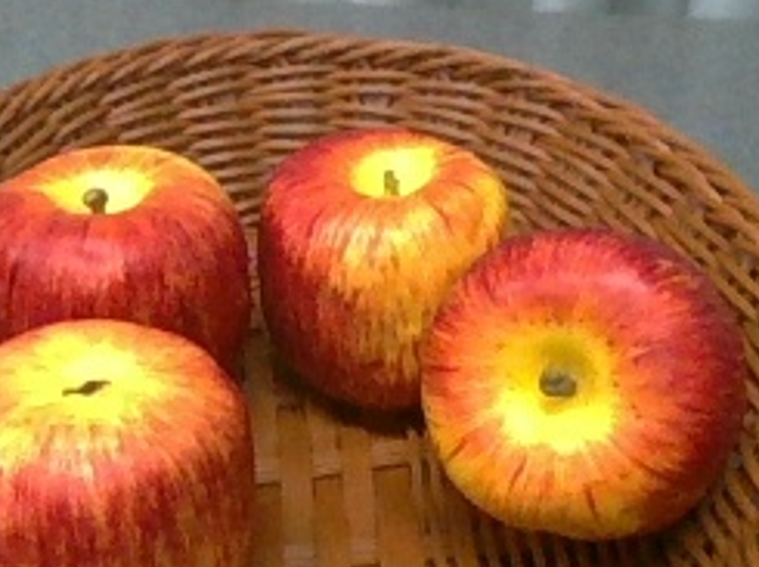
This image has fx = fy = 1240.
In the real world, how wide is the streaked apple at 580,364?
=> 6.8 cm
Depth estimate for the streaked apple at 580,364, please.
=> 26.1 cm
